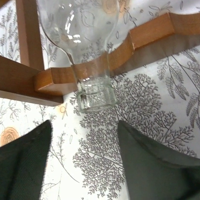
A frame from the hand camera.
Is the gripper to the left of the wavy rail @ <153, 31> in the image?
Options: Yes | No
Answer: Yes
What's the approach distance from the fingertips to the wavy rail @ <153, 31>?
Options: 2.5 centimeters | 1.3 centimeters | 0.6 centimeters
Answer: 2.5 centimeters
